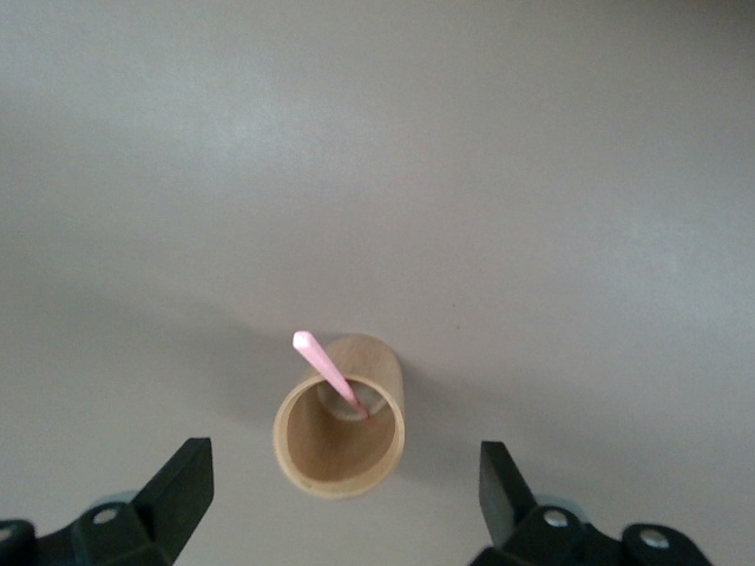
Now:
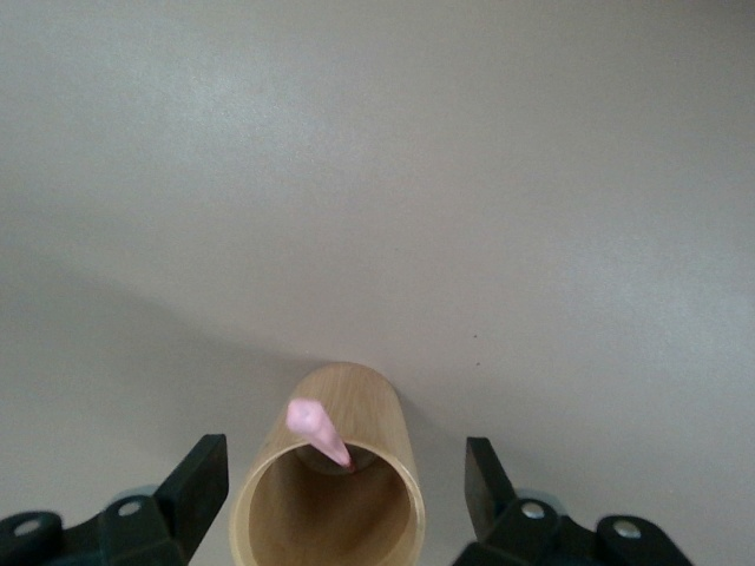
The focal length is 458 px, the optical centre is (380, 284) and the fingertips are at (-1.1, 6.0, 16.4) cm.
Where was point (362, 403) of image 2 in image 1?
[360, 356]
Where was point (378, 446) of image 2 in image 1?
[367, 379]
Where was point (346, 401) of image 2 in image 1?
[349, 355]
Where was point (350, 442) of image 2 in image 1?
[348, 377]
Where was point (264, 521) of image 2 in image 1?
[298, 438]
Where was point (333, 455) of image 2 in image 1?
[336, 384]
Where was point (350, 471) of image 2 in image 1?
[363, 416]
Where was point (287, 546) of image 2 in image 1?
[316, 460]
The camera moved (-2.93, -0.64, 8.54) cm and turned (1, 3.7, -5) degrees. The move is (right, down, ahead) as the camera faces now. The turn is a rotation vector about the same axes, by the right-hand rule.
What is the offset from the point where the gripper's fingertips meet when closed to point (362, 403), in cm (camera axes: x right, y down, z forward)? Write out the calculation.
Same point in image 1: (360, 356)
Lens distortion: small
Corrected for the turn = (360, 356) rotated by (-1, -3.7, 5) degrees = (324, 361)
Shift in y = 361 - 403 = -42 px
Pixels from centre = 361 - 284 = 77 px
Depth = (focal length * move down - pixels from centre * move ahead) / shift = (458 * (-0.64) - 77 * 8.54) / (-42) = (-293.12 - 657.58) / (-42) = -950.7 / (-42) = 22.6 cm
Right of the camera = (x - centre x) * depth / focal length = (362 - 380) * 22.6 / 458 = -0.9 cm
Down from the camera = (y - centre y) * depth / focal length = (403 - 284) * 22.6 / 458 = 5.9 cm
Offset = (right, down, depth) - fingertips = (-0.9, 5.9, 22.6) - (-1.1, 6.0, 16.4) = (0.2, -0.1, 6.2) cm
Between the fingers? no
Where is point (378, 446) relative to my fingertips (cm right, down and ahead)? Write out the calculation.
Same point in image 1: (367, 379)
Lens distortion: small
Corrected for the turn = (367, 379) rotated by (-1, -3.7, 5) degrees = (329, 385)
Shift in y = 385 - 446 = -61 px
Pixels from centre = 385 - 284 = 101 px
Depth = (focal length * move down - pixels from centre * move ahead) / shift = (458 * (-0.64) - 101 * 8.54) / (-61) = (-293.12 - 862.54) / (-61) = -1155.66 / (-61) = 18.9 cm
Right of the camera = (x - centre x) * depth / focal length = (378 - 380) * 18.9 / 458 = -0.1 cm
Down from the camera = (y - centre y) * depth / focal length = (446 - 284) * 18.9 / 458 = 6.7 cm
Offset = (right, down, depth) - fingertips = (-0.1, 6.7, 18.9) - (-1.1, 6.0, 16.4) = (1.0, 0.7, 2.5) cm
Between the fingers? no
